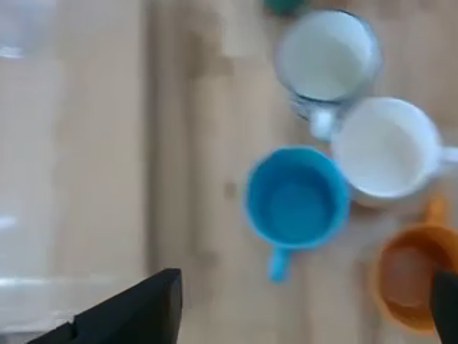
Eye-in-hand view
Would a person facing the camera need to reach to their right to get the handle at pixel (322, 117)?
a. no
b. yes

a

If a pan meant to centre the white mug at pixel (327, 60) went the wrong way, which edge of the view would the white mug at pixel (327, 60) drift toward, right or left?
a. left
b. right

b

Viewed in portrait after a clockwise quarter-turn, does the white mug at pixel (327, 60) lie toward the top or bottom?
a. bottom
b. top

a

